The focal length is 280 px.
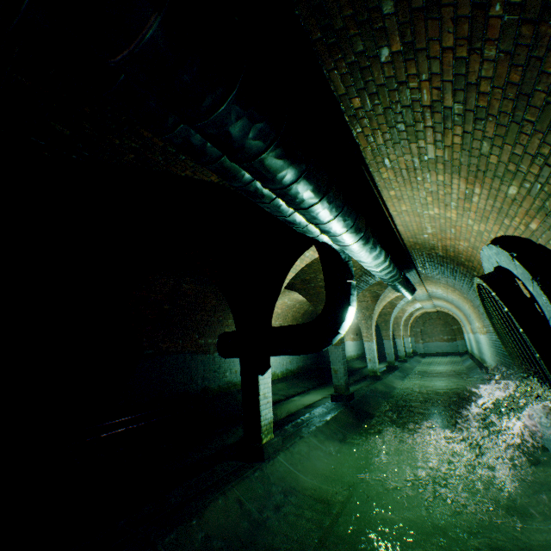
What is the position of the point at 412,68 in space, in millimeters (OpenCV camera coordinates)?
(1135, -1712, 2277)

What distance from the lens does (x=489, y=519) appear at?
3.50m

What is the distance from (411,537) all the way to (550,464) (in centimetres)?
267

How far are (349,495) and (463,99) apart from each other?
17.7 feet

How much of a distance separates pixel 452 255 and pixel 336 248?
3863mm

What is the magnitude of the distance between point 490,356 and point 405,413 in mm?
5317

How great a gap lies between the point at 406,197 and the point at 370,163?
1.26 meters

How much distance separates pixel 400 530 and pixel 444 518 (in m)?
0.71

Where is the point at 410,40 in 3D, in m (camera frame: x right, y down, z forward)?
(1.01, -1.75, 2.06)

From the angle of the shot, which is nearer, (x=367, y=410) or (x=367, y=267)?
(x=367, y=267)

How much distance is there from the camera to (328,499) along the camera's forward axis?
417 centimetres

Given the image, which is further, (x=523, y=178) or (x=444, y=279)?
(x=444, y=279)

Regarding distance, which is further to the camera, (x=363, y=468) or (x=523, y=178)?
(x=363, y=468)

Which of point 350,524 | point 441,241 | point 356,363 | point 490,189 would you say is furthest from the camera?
point 356,363

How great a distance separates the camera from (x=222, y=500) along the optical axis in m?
3.75

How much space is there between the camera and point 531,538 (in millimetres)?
3086

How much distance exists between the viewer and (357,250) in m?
4.58

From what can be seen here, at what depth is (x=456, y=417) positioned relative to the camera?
822 centimetres

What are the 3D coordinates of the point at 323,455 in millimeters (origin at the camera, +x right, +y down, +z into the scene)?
(963, 3634, 5551)

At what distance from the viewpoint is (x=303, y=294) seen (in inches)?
393

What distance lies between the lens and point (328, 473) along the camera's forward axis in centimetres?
493

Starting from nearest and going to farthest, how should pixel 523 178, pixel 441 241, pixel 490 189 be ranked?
pixel 523 178
pixel 490 189
pixel 441 241

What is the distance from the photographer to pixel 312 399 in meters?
12.4
